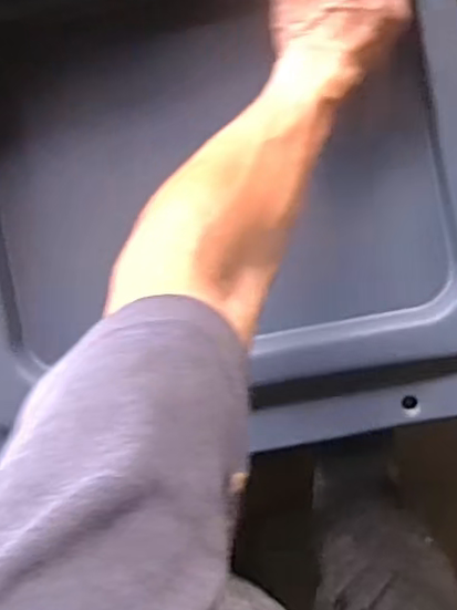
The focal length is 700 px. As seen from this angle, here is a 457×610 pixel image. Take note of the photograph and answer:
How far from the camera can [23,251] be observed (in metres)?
0.560

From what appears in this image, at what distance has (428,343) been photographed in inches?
20.95

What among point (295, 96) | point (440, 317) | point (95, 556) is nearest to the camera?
point (95, 556)

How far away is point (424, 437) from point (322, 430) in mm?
510

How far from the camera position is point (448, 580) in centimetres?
75.1

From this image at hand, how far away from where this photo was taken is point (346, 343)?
52.7cm

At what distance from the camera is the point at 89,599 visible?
194 mm

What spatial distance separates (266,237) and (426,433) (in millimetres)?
718

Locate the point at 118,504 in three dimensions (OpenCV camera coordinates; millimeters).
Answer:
(-32, 56, 212)

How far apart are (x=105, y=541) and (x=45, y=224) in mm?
399

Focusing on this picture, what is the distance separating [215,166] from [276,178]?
1.45 inches

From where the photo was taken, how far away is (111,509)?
0.210 metres

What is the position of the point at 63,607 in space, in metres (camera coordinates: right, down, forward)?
(-0.042, 0.075, 0.189)

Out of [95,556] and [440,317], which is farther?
[440,317]

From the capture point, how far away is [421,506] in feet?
3.224

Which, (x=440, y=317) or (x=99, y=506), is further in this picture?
(x=440, y=317)

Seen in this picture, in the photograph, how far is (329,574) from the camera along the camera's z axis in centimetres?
78.3

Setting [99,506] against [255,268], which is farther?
[255,268]

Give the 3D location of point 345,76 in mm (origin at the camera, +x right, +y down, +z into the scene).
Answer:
(79, -153, 456)

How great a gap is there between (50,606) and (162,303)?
0.127m

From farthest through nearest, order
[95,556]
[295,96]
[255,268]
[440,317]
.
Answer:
1. [440,317]
2. [295,96]
3. [255,268]
4. [95,556]

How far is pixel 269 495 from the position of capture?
0.964 meters

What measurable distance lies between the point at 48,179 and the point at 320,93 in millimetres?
244
